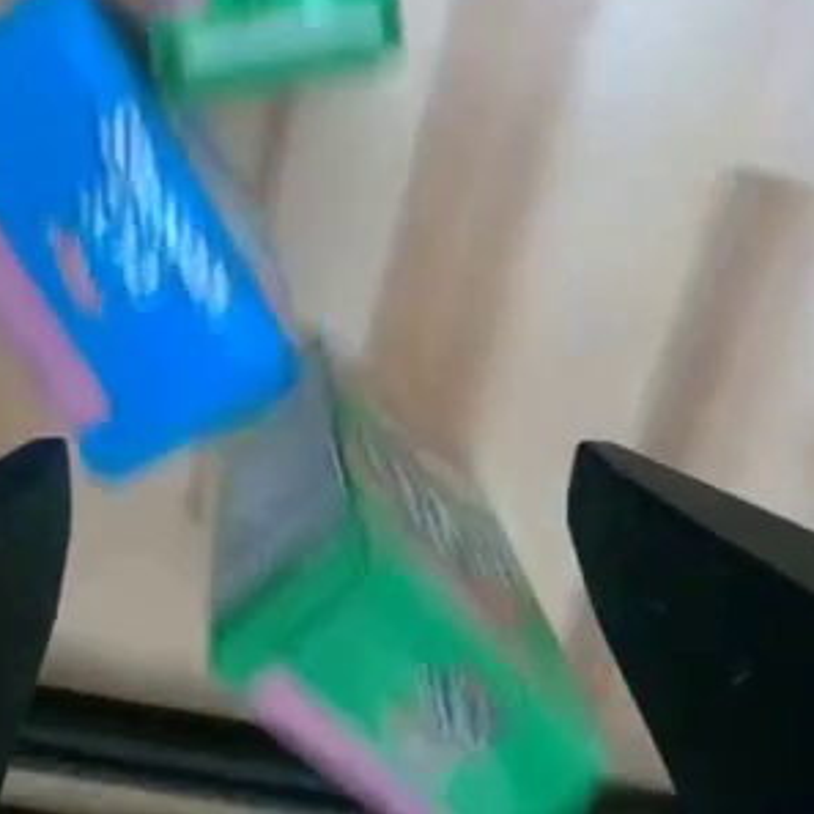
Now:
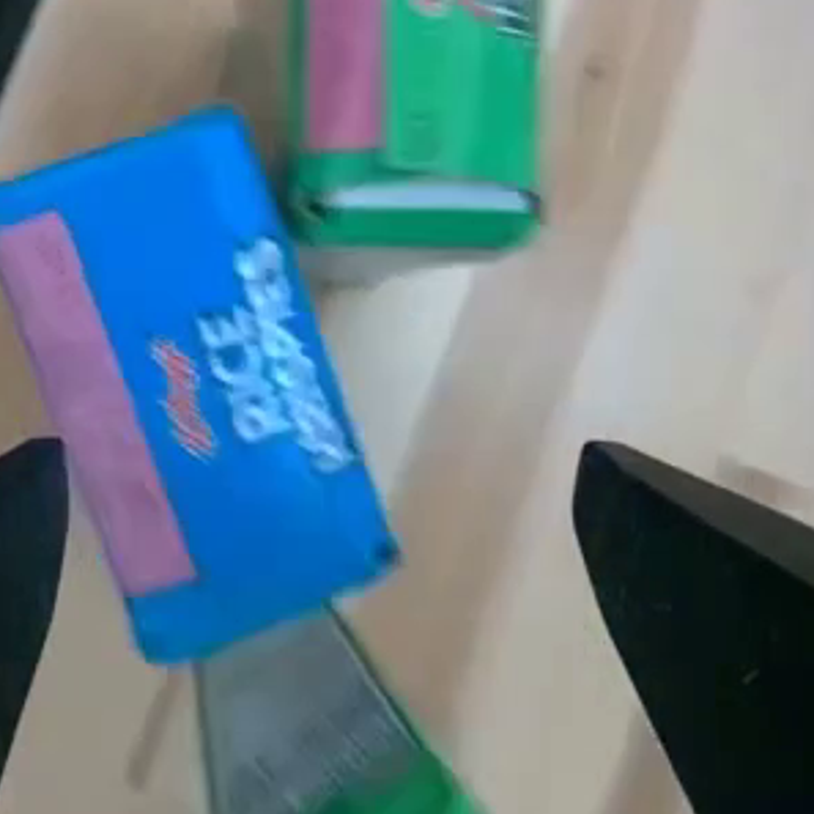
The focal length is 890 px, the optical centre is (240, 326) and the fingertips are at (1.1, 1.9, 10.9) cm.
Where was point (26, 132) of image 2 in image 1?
out of view
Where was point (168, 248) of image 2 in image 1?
[36, 126]
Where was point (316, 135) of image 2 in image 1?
out of view
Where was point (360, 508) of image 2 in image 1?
[252, 332]
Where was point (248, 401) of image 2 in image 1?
[131, 257]
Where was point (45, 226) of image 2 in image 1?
out of view
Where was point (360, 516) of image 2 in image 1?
[253, 339]
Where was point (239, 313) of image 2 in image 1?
[110, 178]
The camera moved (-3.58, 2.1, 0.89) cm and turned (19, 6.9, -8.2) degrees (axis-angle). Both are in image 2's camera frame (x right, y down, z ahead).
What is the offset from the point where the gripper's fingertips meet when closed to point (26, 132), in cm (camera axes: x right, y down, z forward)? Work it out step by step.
Same point in image 1: out of view, so can't triangulate
Depth by eye ≈ 24.4 cm
Right of the camera = (x - centre x) · depth / focal length = (26 - 240) · 24.4 / 890 = -5.9 cm
Down from the camera = (y - centre y) · depth / focal length = (132 - 326) · 24.4 / 890 = -5.3 cm
Offset = (right, down, depth) - fingertips = (-5.9, -5.3, 24.4) - (1.1, 1.9, 10.9) = (-7.0, -7.2, 13.5) cm
Between the fingers? no
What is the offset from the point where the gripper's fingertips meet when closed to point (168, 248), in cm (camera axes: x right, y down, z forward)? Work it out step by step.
Same point in image 1: (36, 126)
Lens distortion: small
Without the rotation = (36, 126) rotated by (-19, -6.9, 8.2) degrees = (-65, 387)
Shift in x = -65 - 168 = -233 px
Pixels from centre = -65 - 240 = -305 px
Depth = (focal length · move right - pixels from centre · move ahead) / shift = (890 · (-3.58) - (-305) · 0.89) / (-233) = (-3186.2 - (-271.45)) / (-233) = -2914.75 / (-233) = 12.5 cm
Right of the camera = (x - centre x) · depth / focal length = (168 - 240) · 12.5 / 890 = -1.0 cm
Down from the camera = (y - centre y) · depth / focal length = (248 - 326) · 12.5 / 890 = -1.1 cm
Offset = (right, down, depth) - fingertips = (-1.0, -1.1, 12.5) - (1.1, 1.9, 10.9) = (-2.1, -3.0, 1.6) cm
Between the fingers? no
